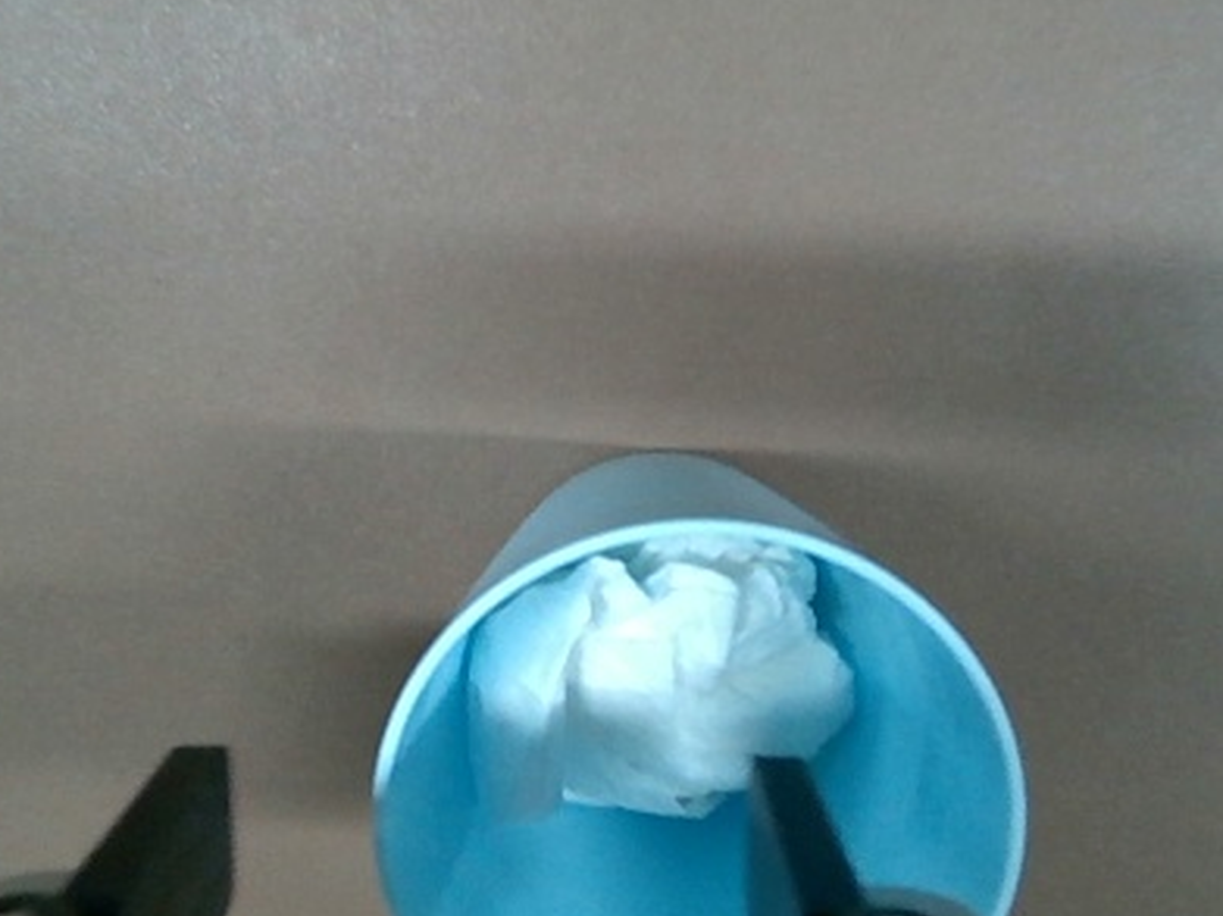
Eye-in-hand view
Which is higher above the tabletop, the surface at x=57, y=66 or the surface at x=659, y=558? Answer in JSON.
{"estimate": "surface at x=659, y=558"}
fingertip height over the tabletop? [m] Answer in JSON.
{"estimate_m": 0.062}
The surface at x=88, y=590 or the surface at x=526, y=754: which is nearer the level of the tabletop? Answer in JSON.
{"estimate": "surface at x=88, y=590"}
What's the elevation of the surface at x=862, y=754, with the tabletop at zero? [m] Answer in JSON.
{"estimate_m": 0.036}
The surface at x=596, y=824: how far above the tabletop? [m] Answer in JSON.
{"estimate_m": 0.028}
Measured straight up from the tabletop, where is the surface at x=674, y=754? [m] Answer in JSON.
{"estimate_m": 0.032}
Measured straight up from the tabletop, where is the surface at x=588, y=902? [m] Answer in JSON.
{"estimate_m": 0.046}
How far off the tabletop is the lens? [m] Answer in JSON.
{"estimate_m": 0.213}
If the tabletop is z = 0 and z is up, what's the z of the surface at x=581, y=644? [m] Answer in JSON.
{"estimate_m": 0.032}
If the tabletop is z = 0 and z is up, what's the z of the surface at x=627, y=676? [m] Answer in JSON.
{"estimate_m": 0.032}
